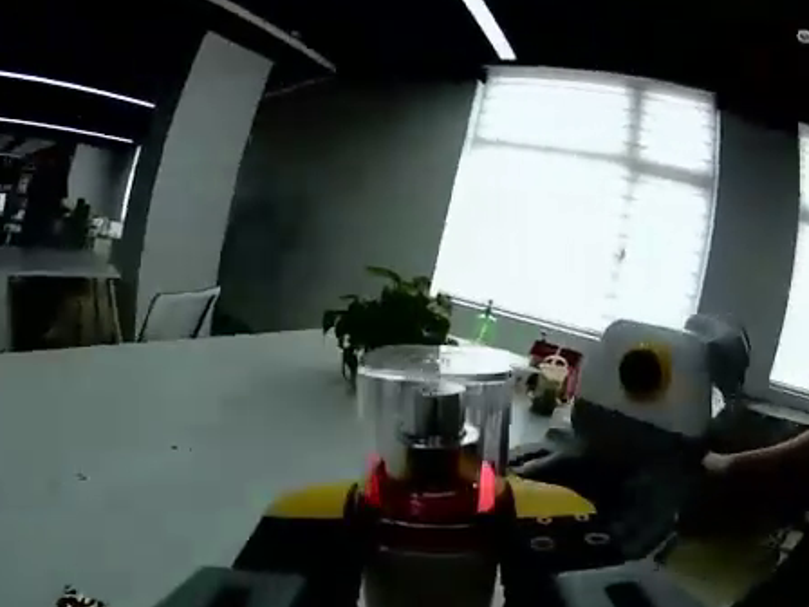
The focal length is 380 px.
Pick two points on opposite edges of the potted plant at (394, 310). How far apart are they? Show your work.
Actual size ≈ 31.2 cm
Endpoints: (335, 335), (431, 295)
Apparent size = √((431 - 335)² + (335 - 295)²) = 104 px
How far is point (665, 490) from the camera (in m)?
0.142
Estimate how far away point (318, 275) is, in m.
3.108
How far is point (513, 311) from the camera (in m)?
2.522
